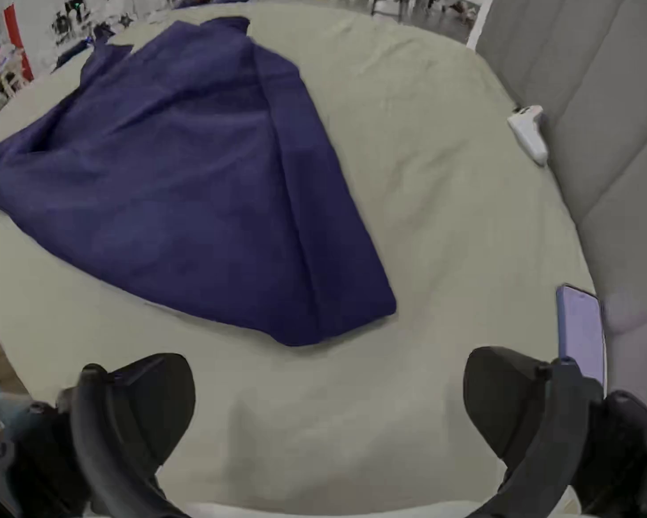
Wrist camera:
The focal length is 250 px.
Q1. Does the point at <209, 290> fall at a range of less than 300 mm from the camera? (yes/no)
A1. Yes.

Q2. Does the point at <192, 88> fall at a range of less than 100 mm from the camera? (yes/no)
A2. No.

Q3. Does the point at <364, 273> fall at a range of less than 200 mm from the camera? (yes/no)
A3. Yes.

